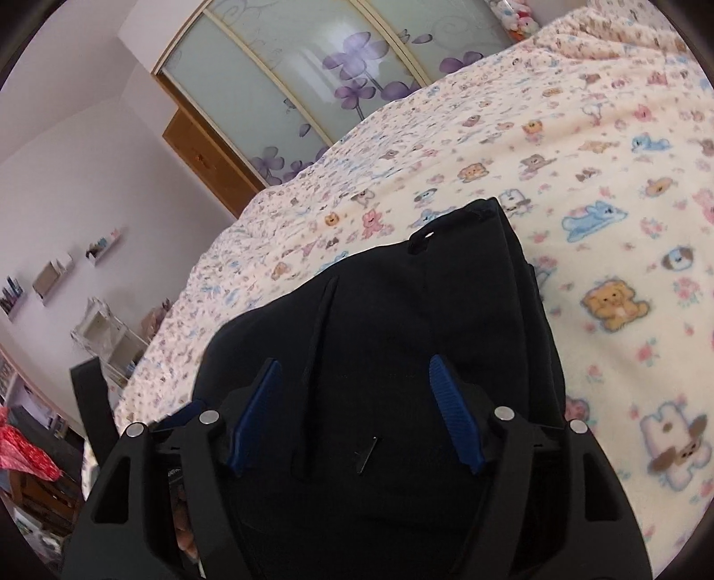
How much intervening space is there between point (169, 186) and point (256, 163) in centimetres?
137.9

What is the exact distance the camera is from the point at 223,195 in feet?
9.777

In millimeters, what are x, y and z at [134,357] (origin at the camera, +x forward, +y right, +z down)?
(1666, -1820, 551)

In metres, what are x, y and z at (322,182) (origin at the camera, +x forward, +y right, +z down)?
(0.768, -0.102, -0.318)

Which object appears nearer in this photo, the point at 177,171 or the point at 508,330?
the point at 508,330

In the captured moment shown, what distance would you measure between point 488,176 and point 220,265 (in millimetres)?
803

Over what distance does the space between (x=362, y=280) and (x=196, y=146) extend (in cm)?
345.0

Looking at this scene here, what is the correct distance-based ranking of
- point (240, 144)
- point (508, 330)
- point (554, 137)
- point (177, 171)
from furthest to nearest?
1. point (177, 171)
2. point (240, 144)
3. point (554, 137)
4. point (508, 330)

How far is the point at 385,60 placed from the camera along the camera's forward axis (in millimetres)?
1364

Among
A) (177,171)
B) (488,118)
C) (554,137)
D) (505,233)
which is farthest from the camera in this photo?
(177,171)

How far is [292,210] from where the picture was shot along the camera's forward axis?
2.366 ft

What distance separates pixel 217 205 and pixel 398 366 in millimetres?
3627

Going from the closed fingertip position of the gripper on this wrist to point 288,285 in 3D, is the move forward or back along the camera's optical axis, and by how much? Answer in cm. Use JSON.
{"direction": "forward", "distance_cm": 23.0}

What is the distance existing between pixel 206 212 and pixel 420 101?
9.843 feet

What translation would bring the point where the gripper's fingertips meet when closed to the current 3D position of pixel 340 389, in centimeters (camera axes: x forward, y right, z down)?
(-0.3, -0.9, 1.1)

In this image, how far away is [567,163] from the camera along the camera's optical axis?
16.7 cm

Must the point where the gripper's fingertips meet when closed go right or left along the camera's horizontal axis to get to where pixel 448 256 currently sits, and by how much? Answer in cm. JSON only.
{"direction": "right", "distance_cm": 4.5}

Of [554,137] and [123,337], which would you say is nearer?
[554,137]

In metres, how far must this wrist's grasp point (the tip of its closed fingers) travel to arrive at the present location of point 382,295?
0.039

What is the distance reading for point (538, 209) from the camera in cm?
16.4

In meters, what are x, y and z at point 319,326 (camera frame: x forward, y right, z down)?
(0.155, -0.021, 0.021)

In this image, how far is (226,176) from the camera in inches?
108.21

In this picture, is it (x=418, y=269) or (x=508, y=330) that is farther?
(x=418, y=269)

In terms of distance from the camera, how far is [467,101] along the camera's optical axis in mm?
448

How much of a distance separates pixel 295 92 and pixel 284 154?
0.542m

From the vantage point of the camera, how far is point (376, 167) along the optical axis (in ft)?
1.584

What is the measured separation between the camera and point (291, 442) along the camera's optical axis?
4.75 inches
